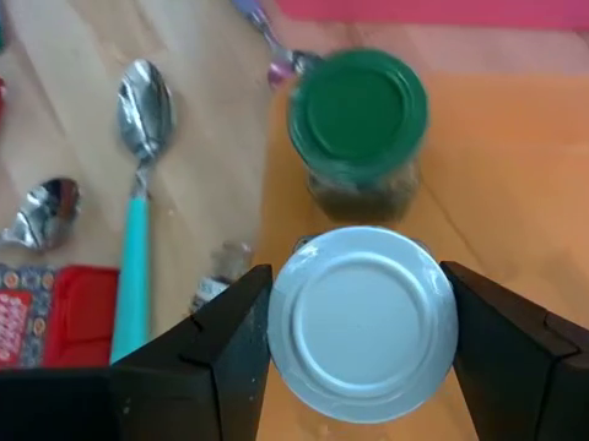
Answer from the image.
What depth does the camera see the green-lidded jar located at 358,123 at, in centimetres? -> 12.1
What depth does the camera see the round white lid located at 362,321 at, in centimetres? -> 8.9
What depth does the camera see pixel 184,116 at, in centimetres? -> 25.9
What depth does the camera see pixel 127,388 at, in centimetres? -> 4.0
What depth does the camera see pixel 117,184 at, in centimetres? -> 26.2
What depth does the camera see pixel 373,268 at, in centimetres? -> 9.1
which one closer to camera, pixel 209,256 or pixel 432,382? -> pixel 432,382
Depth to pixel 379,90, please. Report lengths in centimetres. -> 12.1
